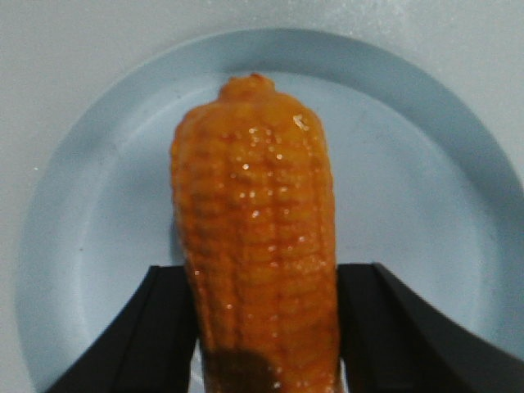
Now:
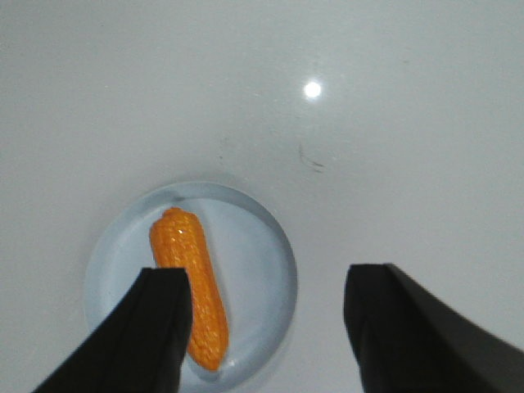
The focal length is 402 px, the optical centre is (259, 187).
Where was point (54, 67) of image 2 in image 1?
out of view
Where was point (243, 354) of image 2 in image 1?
out of view
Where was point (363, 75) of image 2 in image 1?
out of view
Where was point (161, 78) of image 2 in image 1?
out of view
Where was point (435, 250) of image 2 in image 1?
out of view
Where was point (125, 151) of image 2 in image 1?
out of view
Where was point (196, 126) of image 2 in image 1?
out of view
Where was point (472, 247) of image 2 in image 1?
out of view
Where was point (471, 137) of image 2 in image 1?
out of view
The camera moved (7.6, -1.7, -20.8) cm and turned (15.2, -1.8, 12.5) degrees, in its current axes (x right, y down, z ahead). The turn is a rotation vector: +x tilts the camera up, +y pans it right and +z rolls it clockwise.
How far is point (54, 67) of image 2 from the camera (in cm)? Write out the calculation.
In image 1: out of view, so can't triangulate
Depth ≈ 41.2 cm
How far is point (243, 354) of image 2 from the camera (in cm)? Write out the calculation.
In image 1: out of view, so can't triangulate
Depth ≈ 34.0 cm
